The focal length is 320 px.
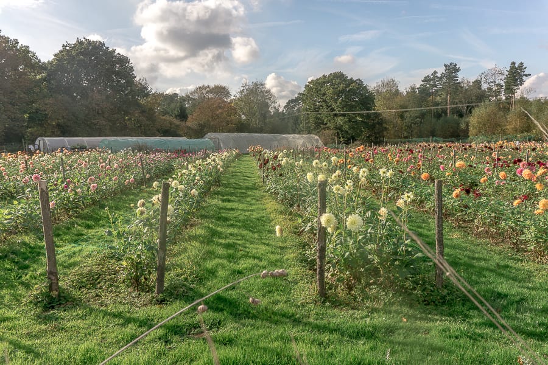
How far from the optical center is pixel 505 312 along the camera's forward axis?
125 inches

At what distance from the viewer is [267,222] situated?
6297 mm

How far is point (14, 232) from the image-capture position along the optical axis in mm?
5434

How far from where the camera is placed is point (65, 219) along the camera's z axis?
6.30 m

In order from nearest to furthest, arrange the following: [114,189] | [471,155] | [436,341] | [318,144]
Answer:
[436,341]
[114,189]
[471,155]
[318,144]

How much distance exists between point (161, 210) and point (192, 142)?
24635 millimetres

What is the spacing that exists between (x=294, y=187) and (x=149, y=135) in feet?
105

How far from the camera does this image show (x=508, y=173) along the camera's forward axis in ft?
23.7

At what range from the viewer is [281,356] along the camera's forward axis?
253 centimetres

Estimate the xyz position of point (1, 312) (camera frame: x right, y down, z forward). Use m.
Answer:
(-2.73, 1.30, 3.25)

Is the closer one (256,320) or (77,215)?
(256,320)

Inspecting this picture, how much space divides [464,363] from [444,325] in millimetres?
525

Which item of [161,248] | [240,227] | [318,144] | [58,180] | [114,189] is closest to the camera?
[161,248]

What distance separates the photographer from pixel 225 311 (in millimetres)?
3215

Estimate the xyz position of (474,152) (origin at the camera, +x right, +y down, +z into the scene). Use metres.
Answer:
(6.68, -0.99, 10.80)

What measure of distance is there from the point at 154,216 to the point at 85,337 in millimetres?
1644

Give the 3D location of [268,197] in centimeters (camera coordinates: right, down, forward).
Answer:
(-14, 40, 864)

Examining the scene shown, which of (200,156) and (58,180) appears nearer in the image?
(58,180)

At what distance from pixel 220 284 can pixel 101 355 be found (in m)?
1.42

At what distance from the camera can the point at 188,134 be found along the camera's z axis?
39.8m

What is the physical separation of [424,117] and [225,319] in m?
48.3

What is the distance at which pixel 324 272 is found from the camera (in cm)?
363
